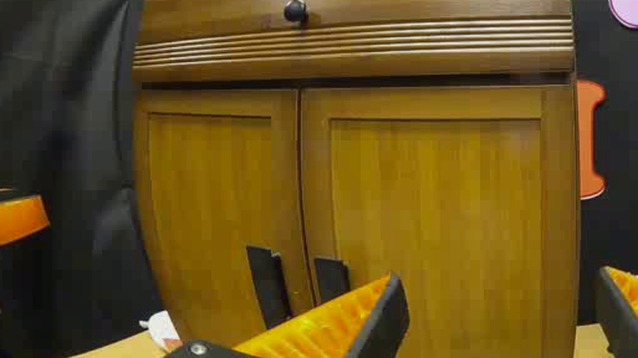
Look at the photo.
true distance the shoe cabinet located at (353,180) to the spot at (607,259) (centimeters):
62
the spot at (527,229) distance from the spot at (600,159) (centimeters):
47
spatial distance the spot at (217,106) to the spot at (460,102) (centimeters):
25
